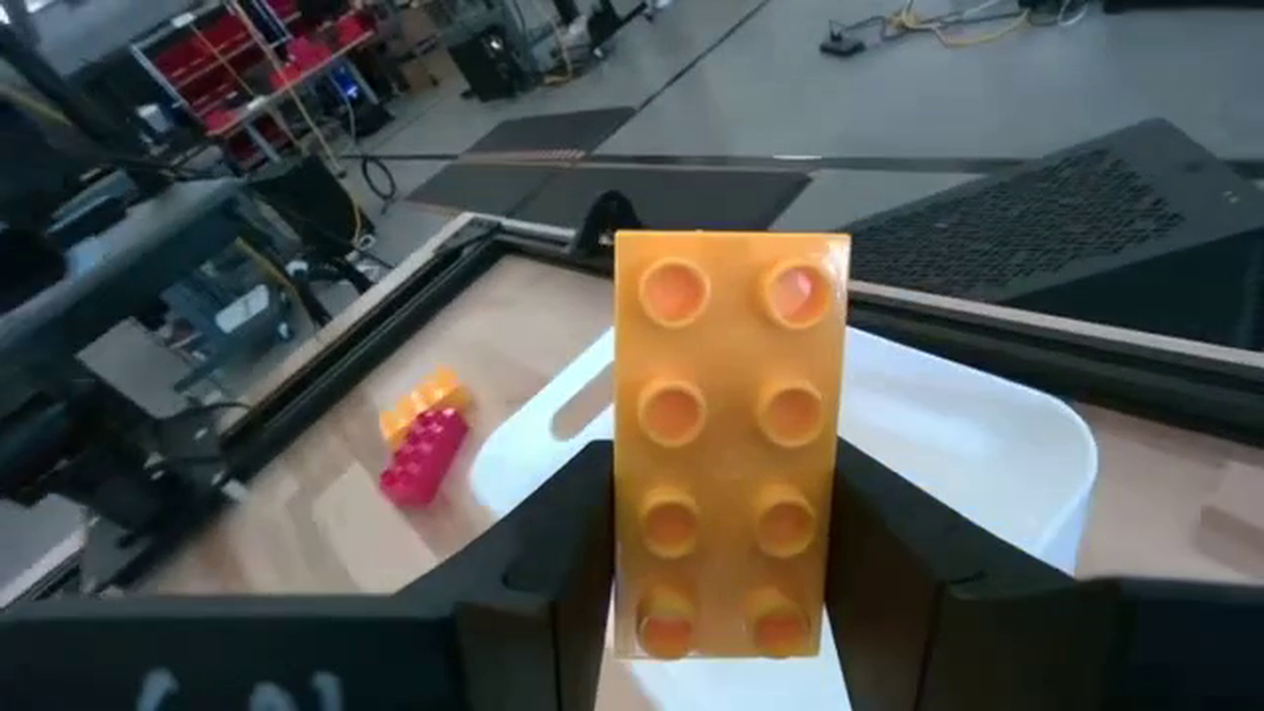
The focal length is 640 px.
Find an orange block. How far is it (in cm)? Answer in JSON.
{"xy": [731, 435], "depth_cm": 8.9}
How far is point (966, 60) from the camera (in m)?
2.272
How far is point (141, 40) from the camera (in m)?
4.645
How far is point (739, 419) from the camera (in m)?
0.089
